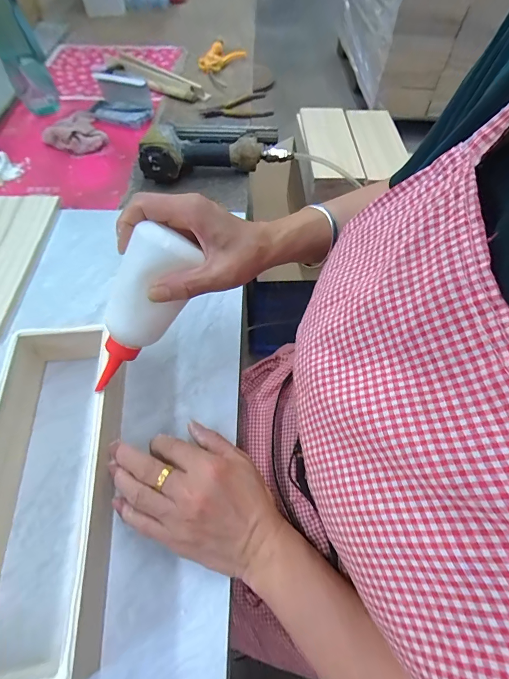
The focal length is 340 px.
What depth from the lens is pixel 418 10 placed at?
1.418 m

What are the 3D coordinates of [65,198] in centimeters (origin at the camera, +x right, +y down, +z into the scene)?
(-32.3, -24.0, 57.3)

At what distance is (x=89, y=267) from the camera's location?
465 millimetres

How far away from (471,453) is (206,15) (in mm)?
1207

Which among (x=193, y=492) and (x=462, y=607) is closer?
(x=462, y=607)

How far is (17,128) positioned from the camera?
67.8cm

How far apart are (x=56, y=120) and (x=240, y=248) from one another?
690mm

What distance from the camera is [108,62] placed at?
2.767 feet

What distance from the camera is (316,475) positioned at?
0.179m

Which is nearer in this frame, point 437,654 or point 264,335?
point 437,654

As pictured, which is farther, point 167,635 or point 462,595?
point 167,635

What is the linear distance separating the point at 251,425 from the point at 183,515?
0.453ft

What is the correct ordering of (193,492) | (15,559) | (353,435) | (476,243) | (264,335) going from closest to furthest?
(476,243) → (353,435) → (193,492) → (15,559) → (264,335)

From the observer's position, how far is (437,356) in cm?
14.3

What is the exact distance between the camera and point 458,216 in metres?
0.148

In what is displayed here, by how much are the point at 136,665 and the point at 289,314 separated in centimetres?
84.7

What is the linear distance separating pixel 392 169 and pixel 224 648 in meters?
0.970

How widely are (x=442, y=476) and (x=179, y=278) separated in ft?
0.709

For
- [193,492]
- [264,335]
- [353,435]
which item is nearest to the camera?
[353,435]

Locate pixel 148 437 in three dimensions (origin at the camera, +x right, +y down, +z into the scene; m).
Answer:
(-0.112, 0.103, 0.354)

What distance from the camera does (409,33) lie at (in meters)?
1.481

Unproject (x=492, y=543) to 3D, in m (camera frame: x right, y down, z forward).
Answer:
(0.081, 0.069, 0.114)

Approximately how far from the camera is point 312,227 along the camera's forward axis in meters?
0.316
